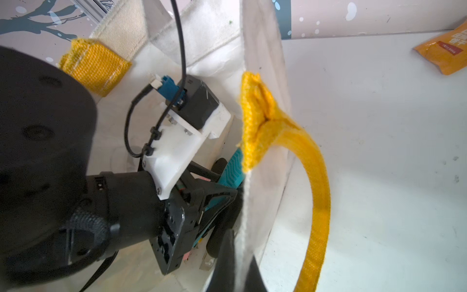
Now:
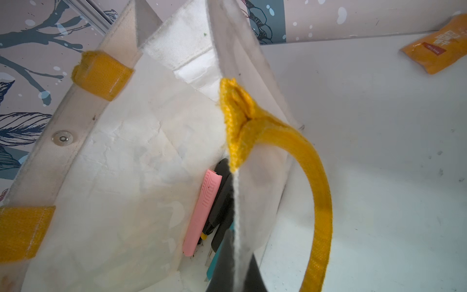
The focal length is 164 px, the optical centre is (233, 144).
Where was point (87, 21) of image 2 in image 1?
[82, 11]
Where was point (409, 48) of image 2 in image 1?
[423, 47]
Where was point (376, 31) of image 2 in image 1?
[386, 28]
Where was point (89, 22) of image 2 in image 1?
[84, 12]
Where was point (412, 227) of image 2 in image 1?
[425, 237]
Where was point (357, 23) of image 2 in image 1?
[366, 20]
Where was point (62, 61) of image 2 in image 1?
[55, 53]
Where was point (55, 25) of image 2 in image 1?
[48, 13]
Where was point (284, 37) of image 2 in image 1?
[289, 33]
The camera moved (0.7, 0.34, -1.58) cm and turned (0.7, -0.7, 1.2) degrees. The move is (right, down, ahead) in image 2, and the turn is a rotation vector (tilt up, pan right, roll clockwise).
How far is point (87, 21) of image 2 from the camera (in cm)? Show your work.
Match in image 1: (82, 11)
Lens distortion: small, but non-square pixels can throw off triangulation
Depth ≈ 56.0 cm
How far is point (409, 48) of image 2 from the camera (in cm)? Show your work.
Match in image 1: (423, 47)
Lens distortion: small, but non-square pixels can throw off triangulation
Depth ≈ 27.1 cm
